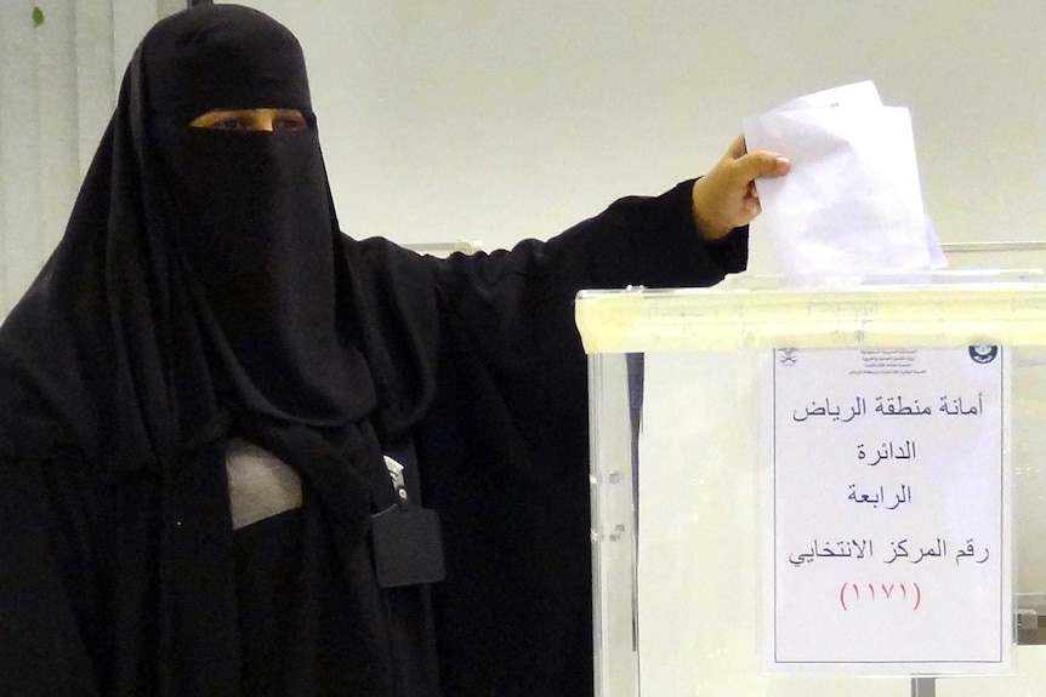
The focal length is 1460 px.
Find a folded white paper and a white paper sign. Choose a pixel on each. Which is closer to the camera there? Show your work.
Folded white paper: at (843, 188), depth ~ 132.2 cm
White paper sign: at (891, 512), depth ~ 119.4 cm
Comparison: 119.4 < 132.2
Answer: white paper sign
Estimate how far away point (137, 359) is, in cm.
160.3
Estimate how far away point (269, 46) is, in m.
1.677
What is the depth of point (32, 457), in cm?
156.5
